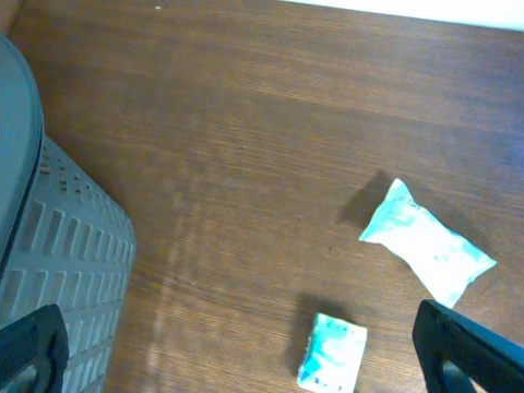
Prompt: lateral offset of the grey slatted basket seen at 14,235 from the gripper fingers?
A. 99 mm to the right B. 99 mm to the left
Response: B.

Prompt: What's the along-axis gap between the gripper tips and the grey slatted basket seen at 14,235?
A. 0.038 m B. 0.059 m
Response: B.

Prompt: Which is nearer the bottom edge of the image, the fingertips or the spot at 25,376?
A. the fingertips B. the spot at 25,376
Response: B.

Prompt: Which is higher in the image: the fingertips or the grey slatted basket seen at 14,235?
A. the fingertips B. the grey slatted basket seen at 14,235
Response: B.

